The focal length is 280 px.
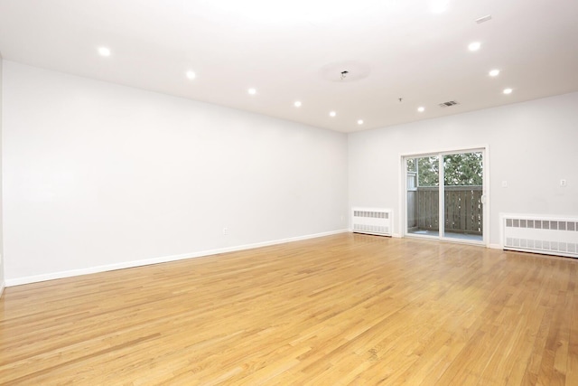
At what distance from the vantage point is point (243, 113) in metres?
5.60

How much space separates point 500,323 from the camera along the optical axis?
237cm

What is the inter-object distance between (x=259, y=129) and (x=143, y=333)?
4397 mm

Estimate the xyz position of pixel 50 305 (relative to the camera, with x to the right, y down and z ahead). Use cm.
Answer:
(-238, 112, 283)

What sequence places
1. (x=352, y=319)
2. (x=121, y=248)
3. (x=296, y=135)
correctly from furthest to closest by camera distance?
(x=296, y=135), (x=121, y=248), (x=352, y=319)

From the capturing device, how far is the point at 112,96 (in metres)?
4.12

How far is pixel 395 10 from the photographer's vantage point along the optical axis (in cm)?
249

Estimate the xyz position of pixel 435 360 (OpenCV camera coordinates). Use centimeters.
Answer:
(95, 109, 185)

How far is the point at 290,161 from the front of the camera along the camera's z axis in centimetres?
643

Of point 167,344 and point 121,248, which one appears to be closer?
point 167,344

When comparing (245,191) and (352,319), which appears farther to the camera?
(245,191)

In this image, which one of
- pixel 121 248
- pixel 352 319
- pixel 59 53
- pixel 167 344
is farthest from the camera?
pixel 121 248

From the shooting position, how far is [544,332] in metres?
2.22

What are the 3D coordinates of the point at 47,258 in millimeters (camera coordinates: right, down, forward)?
(-3079, 829, 3617)

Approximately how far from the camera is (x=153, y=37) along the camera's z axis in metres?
2.93

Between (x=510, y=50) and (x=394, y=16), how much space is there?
166 centimetres

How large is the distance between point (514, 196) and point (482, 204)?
21.5 inches

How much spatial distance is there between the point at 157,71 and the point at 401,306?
4037 millimetres

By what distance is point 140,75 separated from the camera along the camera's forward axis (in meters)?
3.87

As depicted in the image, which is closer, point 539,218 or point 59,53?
point 59,53

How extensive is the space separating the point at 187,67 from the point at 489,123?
556 centimetres

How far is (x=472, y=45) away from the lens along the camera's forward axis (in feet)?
10.2

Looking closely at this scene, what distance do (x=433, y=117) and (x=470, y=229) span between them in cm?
252
